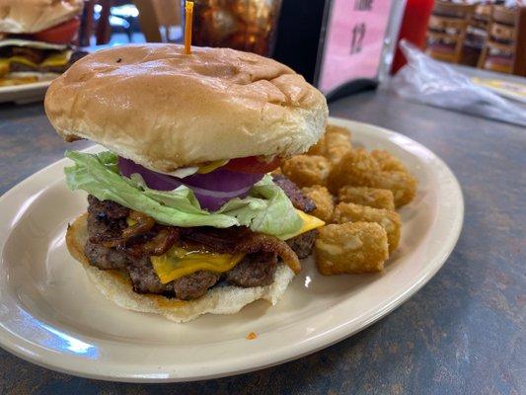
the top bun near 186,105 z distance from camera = 28.2 centimetres
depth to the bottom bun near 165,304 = 30.2 centimetres
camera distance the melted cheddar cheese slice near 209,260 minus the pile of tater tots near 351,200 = -8.4 centimetres
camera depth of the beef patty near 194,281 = 30.1 centimetres
